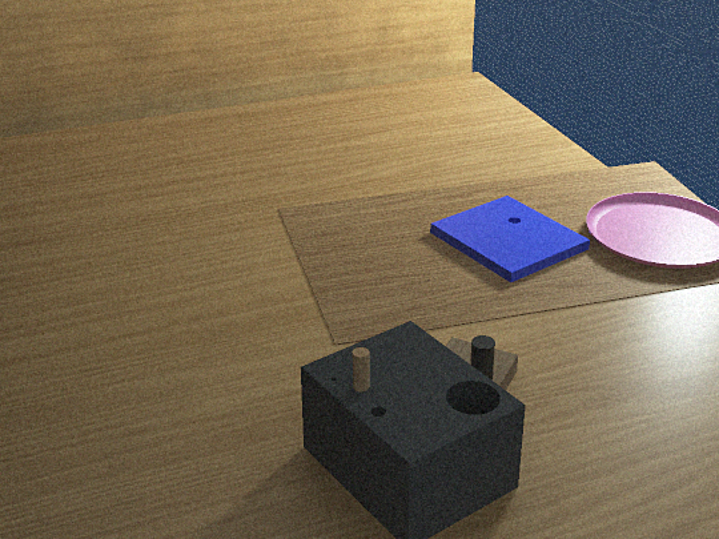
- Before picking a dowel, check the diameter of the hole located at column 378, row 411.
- approx. 1 centimeter
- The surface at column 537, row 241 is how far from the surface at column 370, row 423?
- approx. 41 centimeters
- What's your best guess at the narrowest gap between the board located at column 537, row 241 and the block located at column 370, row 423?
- approx. 20 centimeters
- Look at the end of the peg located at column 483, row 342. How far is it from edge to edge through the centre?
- approx. 2 centimeters
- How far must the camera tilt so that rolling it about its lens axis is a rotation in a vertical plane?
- approx. 31°
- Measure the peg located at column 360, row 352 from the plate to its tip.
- approx. 3 centimeters
